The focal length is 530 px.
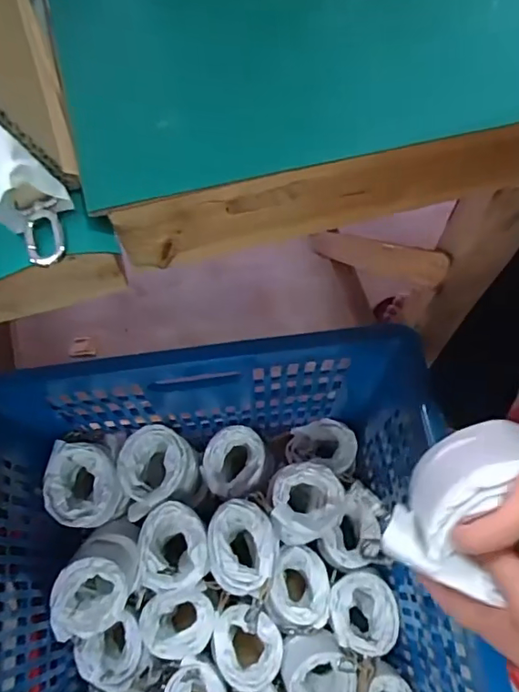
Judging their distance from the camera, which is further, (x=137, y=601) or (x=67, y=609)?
(x=137, y=601)

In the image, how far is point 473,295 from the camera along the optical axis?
488mm

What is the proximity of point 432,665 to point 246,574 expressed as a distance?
0.766 feet

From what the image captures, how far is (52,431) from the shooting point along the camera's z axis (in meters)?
0.69

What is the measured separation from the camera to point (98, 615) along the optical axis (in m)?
0.67

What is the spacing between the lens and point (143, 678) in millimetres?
754

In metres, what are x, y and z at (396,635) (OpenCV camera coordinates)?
(0.185, 0.390, 0.719)

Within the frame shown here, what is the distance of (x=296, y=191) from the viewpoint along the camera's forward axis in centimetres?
28.3

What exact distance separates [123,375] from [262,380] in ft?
0.55

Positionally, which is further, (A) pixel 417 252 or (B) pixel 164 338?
(B) pixel 164 338

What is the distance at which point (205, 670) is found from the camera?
2.319 ft

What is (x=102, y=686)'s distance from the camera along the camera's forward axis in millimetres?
703

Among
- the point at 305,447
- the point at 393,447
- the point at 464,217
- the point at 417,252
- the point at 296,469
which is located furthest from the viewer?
the point at 305,447

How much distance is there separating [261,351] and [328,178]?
0.978 feet

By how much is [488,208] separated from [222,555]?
0.51m

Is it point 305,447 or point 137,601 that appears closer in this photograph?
point 137,601

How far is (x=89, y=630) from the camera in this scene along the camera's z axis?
0.66 m

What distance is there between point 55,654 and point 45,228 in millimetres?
624

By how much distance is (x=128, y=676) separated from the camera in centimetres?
72.0

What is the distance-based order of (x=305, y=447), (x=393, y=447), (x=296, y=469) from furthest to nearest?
(x=305, y=447)
(x=296, y=469)
(x=393, y=447)

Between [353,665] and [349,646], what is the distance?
23 mm

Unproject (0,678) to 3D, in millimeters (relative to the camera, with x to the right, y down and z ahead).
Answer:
(-257, 331, 530)

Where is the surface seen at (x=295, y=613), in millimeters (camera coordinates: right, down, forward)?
(49, 366, 731)
